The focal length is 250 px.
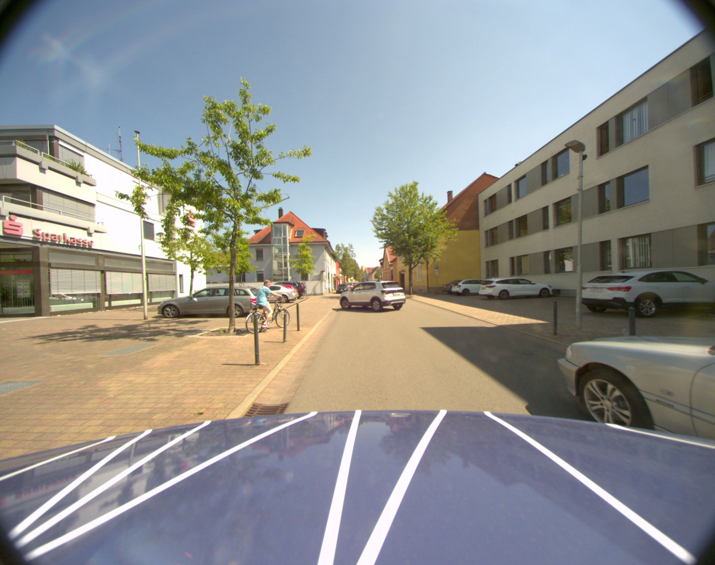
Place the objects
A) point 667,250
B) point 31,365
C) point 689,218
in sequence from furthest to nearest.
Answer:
point 667,250
point 689,218
point 31,365

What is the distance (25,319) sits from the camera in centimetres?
1149

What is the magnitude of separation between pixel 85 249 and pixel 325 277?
2331 centimetres

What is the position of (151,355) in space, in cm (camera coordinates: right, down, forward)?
(-499, 169, 603)

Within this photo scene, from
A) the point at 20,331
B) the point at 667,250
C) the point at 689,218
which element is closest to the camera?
the point at 20,331

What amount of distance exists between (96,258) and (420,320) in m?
17.9

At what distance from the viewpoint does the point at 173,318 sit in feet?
36.5

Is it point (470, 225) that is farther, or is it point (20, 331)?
point (470, 225)

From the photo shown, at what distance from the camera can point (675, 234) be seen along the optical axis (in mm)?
11019

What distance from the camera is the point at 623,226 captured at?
43.1ft

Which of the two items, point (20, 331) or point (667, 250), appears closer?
point (20, 331)

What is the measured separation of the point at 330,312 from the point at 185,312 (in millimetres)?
6830

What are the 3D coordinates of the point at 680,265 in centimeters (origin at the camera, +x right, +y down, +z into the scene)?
(1399, -87, 1092)

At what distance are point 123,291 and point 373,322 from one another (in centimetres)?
1623

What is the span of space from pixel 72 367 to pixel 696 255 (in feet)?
68.4

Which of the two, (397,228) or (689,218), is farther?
(397,228)

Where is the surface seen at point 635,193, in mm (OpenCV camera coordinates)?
(14470, -4772, 13129)

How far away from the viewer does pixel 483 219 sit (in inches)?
1073

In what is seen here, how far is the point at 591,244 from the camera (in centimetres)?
1498

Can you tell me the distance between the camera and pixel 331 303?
19.3 metres

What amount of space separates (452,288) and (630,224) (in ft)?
39.3

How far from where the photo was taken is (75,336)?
26.3 feet

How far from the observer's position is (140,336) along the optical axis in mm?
8139
